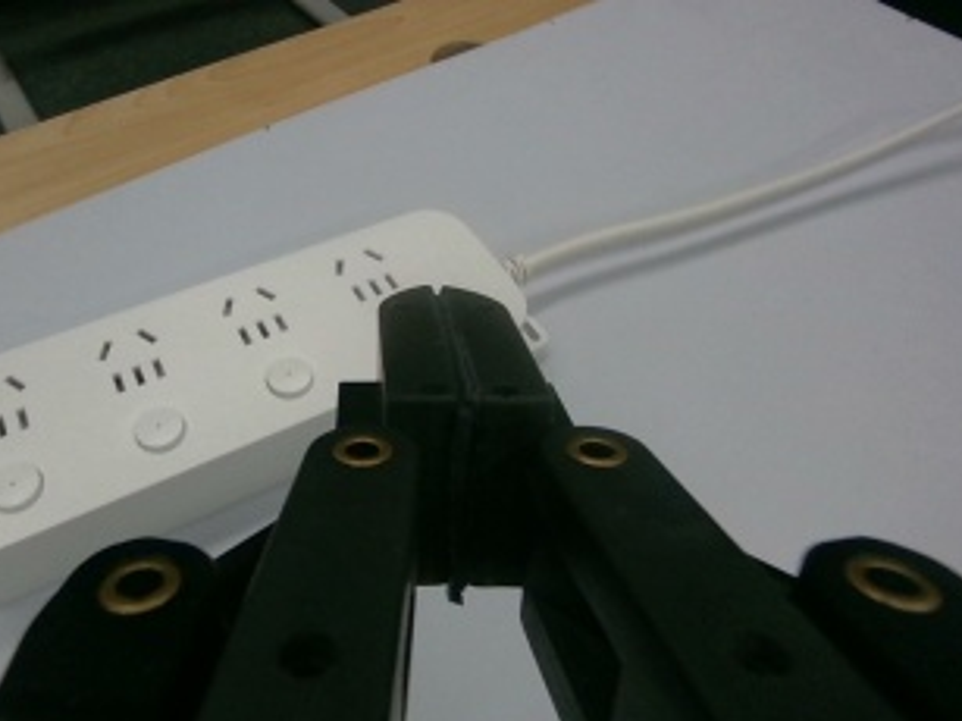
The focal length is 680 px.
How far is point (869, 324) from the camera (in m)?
0.283
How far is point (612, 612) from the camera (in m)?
0.062
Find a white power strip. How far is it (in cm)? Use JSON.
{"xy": [67, 446], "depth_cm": 19.8}
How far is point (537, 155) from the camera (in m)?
0.347
